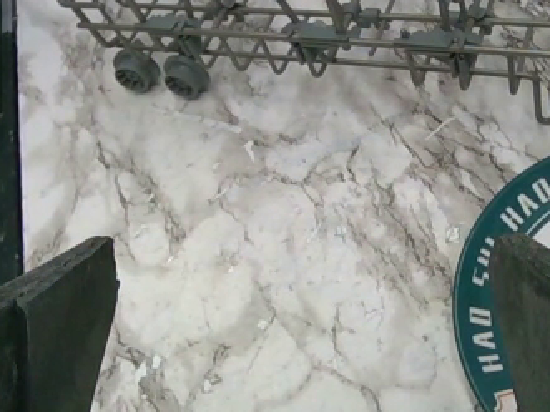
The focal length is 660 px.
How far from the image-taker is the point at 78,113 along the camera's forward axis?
0.536 metres

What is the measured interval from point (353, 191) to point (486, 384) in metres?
0.149

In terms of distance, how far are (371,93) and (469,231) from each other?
5.53 inches

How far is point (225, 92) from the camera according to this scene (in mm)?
497

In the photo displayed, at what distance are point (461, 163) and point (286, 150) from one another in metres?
0.119

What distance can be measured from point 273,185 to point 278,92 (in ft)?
0.265

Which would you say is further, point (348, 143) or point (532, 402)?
point (348, 143)

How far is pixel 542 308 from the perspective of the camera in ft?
0.366

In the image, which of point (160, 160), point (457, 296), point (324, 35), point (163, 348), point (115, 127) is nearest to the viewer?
point (457, 296)

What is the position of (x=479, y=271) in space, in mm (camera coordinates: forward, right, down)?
(343, 109, 35)

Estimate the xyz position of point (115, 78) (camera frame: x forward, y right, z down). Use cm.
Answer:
(54.4, -13.0, -10.5)

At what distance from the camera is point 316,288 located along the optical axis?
1.280 feet

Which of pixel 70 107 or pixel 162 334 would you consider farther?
pixel 70 107

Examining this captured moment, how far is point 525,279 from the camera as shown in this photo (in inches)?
4.76

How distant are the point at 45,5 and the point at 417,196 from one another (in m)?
0.426

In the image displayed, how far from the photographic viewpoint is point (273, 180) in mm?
440

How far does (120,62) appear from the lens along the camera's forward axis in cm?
50.0

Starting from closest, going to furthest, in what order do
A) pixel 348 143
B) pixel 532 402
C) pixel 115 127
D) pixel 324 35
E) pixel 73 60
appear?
pixel 532 402 → pixel 324 35 → pixel 348 143 → pixel 115 127 → pixel 73 60

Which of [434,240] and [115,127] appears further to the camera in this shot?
[115,127]

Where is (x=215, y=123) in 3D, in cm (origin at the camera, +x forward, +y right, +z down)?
(48.3, -4.3, -6.1)

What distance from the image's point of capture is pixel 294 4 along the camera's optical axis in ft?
1.699

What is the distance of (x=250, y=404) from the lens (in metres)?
0.369

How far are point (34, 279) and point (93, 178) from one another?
388mm
